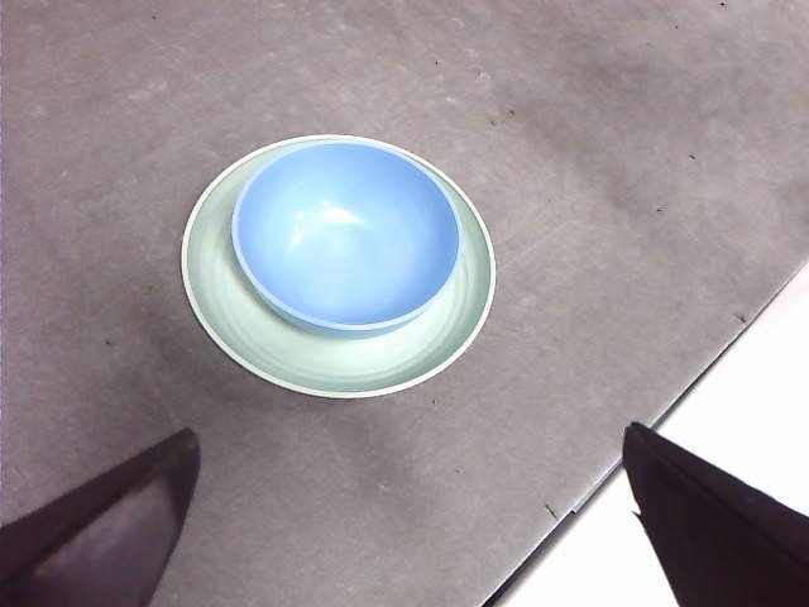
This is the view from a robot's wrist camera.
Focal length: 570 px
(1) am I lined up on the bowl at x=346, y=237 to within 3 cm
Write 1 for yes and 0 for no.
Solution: 0
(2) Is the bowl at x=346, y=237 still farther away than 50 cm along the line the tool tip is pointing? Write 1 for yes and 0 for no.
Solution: 0
